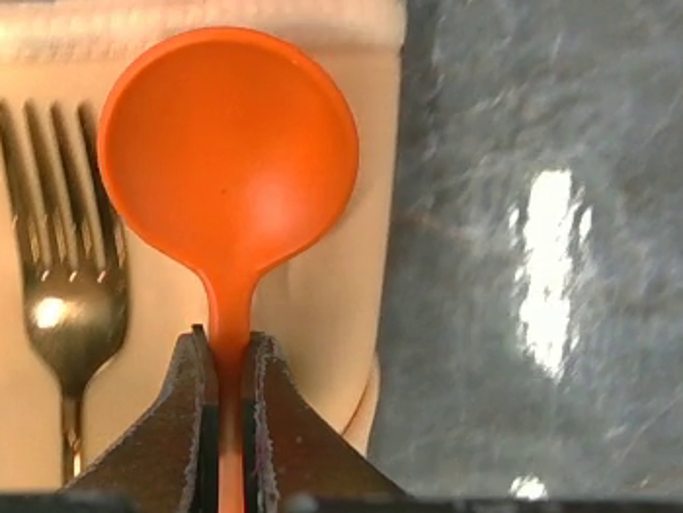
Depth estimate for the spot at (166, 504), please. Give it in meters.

0.071 meters

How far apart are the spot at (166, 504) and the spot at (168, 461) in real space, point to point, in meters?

0.014 meters

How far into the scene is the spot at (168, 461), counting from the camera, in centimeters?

8.5 centimeters

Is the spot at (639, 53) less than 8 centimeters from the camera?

no

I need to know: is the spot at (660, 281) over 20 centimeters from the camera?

no

